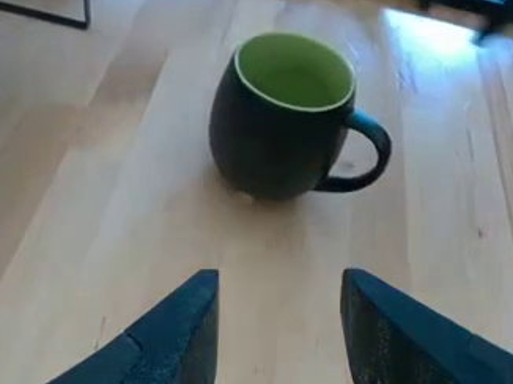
What's the actual width across the green-inside mug? Tell me briefly.
Answer:
Around 106 mm, I'd say.
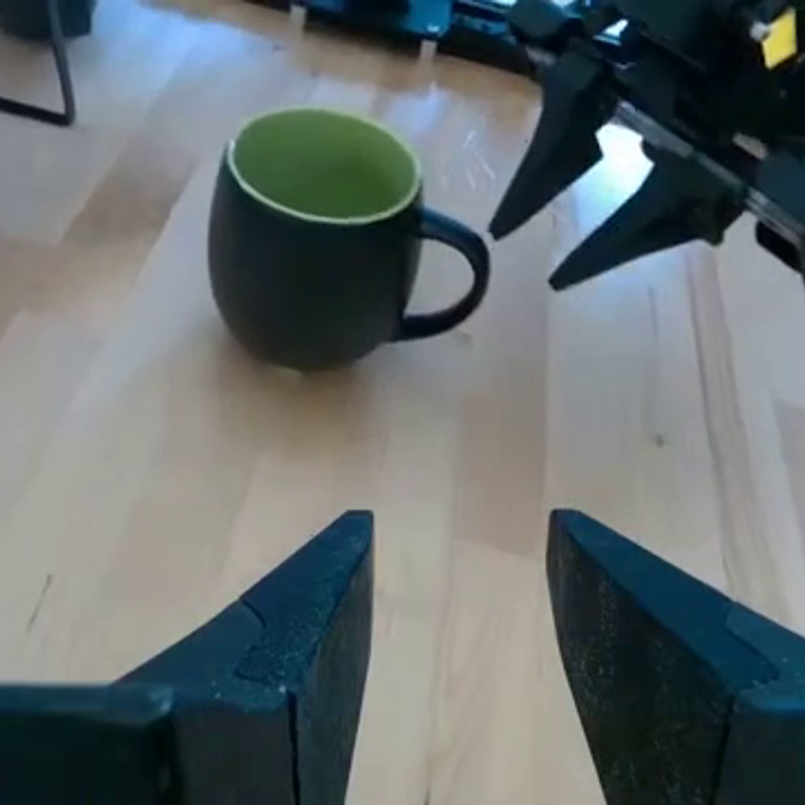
What's the actual width across the green mug? Tell me briefly.
Answer:
Around 100 mm, I'd say.
